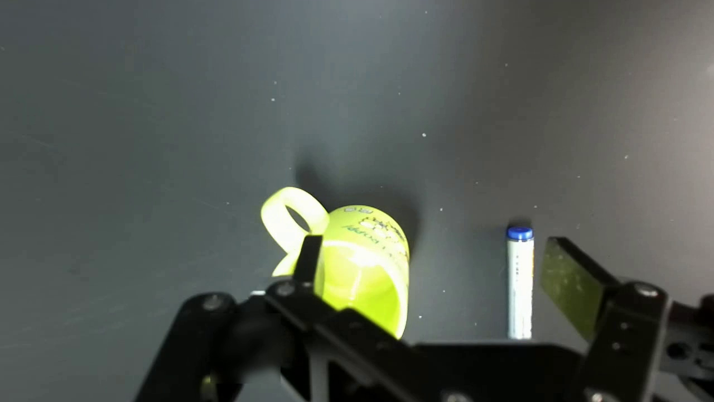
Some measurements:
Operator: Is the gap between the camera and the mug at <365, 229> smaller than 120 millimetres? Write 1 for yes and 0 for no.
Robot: 0
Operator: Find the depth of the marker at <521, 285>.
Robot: Looks like 308 millimetres.
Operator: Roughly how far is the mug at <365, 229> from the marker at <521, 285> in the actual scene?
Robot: I get 132 millimetres.
